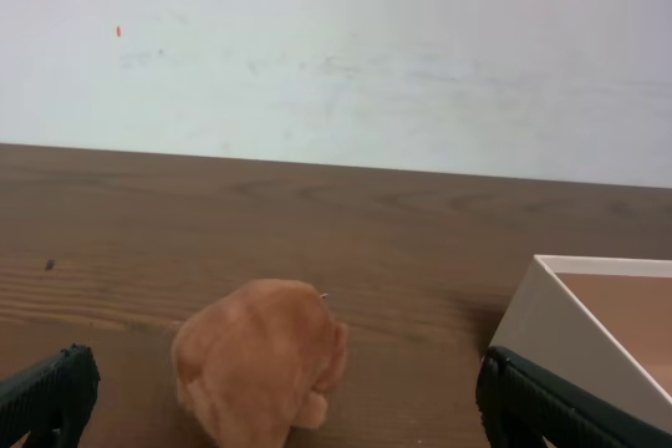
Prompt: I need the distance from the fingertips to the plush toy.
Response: The distance separating the plush toy from the fingertips is 0.12 m.

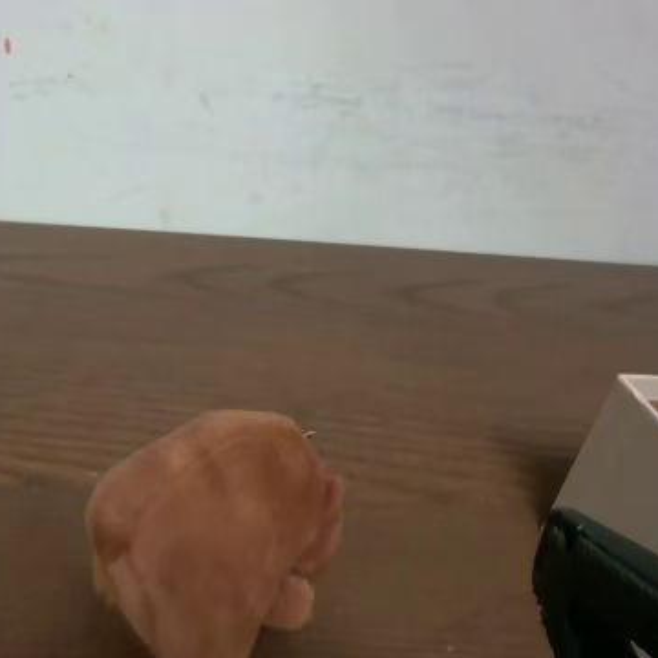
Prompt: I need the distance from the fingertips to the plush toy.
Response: The distance separating the plush toy from the fingertips is 0.12 m.

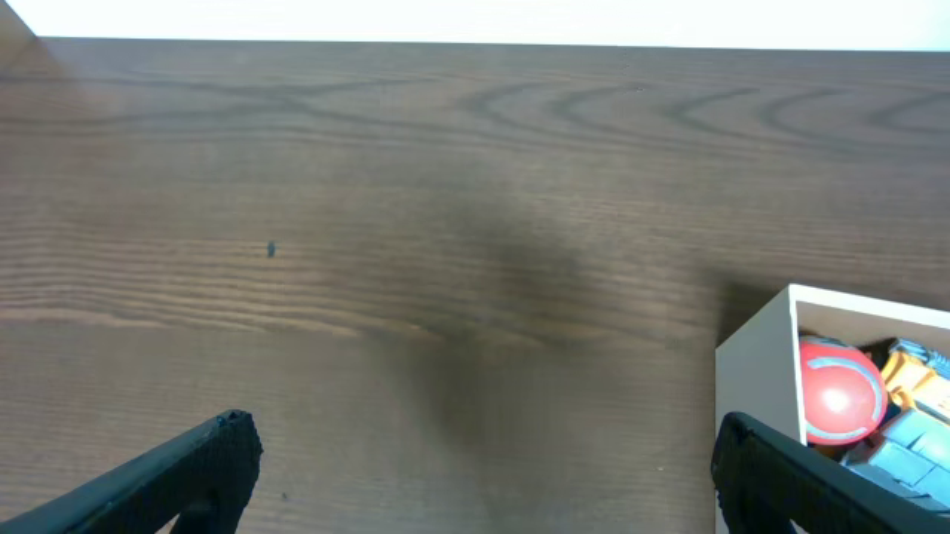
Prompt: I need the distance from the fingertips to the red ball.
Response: The distance separating the red ball from the fingertips is 0.24 m.

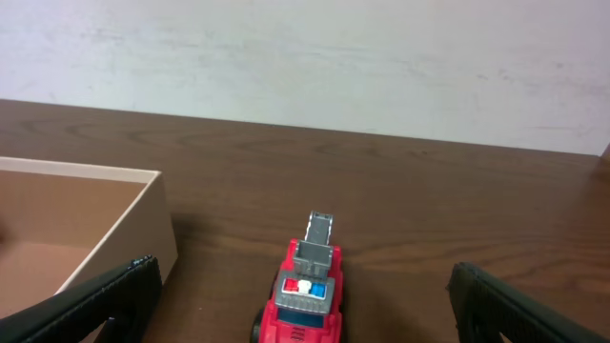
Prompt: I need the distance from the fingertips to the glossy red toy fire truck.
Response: The distance separating the glossy red toy fire truck from the fingertips is 0.13 m.

